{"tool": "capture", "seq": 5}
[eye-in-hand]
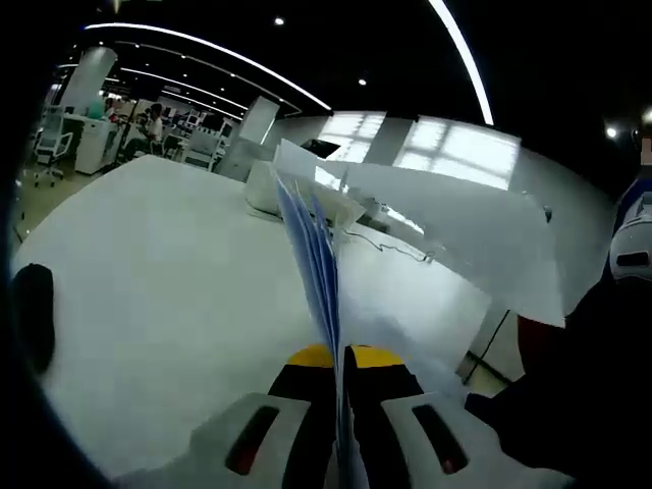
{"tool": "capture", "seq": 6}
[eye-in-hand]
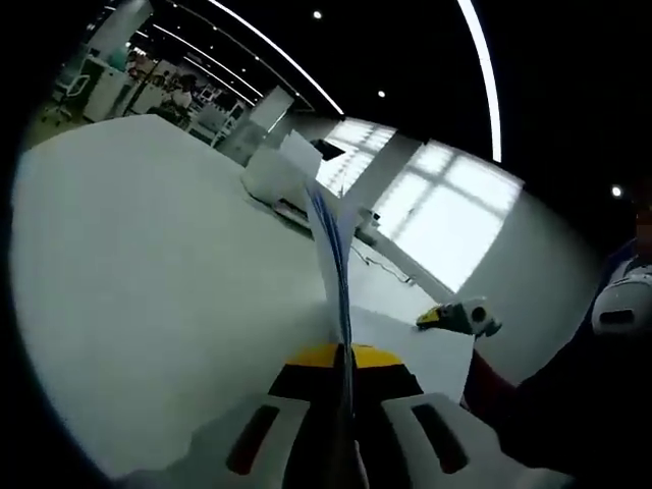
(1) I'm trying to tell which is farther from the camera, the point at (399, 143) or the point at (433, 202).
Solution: The point at (399, 143).
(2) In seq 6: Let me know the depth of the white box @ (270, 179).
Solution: 55.0 centimetres.
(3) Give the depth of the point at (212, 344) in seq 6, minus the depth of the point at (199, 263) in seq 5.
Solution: -11.1 centimetres.
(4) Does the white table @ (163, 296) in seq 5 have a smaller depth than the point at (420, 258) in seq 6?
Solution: Yep.
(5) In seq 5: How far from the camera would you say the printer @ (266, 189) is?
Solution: 59.0 centimetres.
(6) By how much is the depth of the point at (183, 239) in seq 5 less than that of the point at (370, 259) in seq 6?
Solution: 89.7 centimetres.
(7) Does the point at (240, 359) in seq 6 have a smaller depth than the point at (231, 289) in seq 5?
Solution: Yep.
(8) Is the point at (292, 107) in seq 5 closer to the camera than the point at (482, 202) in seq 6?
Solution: Nope.
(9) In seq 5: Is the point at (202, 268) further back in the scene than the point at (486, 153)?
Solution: Nope.
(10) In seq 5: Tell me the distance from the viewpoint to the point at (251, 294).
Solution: 23.9 centimetres.
